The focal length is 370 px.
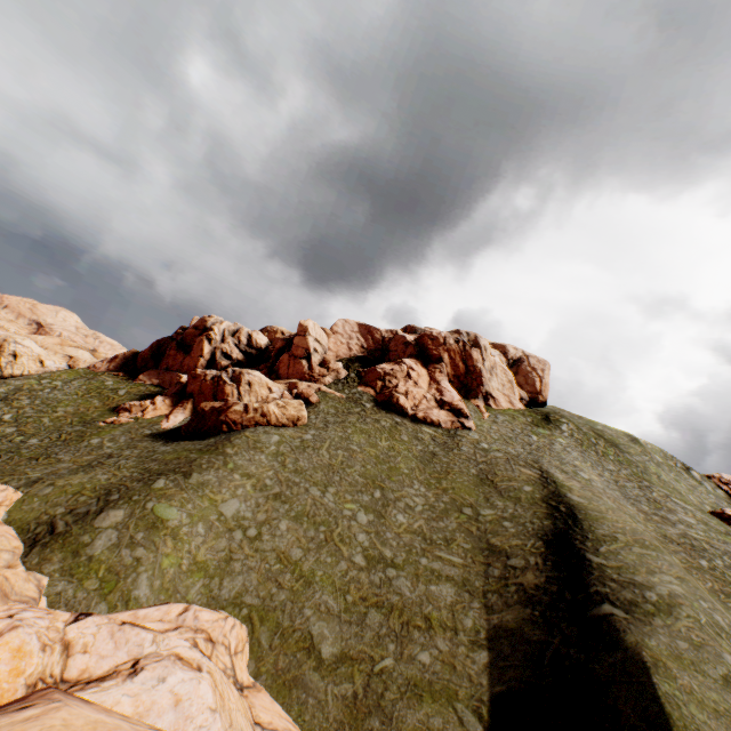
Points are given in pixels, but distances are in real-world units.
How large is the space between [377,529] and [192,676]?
15680 millimetres

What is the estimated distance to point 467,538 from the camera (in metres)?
25.2

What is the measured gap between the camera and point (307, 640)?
16844 millimetres

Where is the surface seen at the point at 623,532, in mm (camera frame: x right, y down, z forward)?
(16560, 10759, 23500)

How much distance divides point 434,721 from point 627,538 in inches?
654

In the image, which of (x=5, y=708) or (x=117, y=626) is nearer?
(x=5, y=708)

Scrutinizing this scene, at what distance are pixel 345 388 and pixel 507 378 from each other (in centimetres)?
2691

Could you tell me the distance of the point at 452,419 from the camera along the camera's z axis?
44.8 meters

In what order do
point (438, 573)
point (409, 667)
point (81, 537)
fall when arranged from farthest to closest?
point (438, 573), point (81, 537), point (409, 667)

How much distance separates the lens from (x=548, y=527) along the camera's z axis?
25297mm

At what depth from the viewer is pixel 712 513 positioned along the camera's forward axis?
40344 millimetres

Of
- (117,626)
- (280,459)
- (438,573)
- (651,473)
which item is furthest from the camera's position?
(651,473)

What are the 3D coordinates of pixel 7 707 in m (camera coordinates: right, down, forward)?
(-6.38, 6.09, 6.51)

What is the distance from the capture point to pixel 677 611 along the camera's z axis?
53.2 feet

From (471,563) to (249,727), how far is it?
15.3 m

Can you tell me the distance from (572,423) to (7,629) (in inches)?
2290

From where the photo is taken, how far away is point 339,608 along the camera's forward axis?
18.8 metres

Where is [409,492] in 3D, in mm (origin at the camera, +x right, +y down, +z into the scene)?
(3602, 10431, 29938)

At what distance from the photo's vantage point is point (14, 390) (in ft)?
134

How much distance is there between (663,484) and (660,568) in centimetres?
3248

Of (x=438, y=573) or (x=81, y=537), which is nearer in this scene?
(x=81, y=537)

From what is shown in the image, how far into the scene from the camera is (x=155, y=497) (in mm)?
21875
